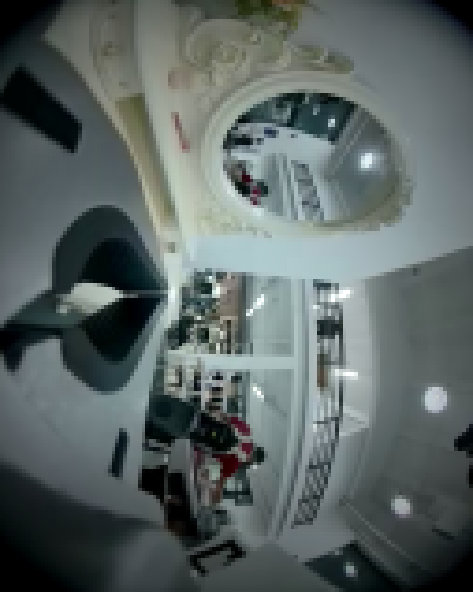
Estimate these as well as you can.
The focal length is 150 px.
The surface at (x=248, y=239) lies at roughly 67 cm from the camera.
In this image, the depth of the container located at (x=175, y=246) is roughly 35 cm.
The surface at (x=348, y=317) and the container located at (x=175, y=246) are 521 cm apart.
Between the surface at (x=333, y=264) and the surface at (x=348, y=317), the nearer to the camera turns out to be the surface at (x=333, y=264).
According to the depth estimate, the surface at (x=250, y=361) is 259 cm from the camera.
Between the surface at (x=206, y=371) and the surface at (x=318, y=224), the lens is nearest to the surface at (x=318, y=224).
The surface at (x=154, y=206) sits 39 cm from the camera.
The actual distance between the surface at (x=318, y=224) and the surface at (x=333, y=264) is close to 42 cm.
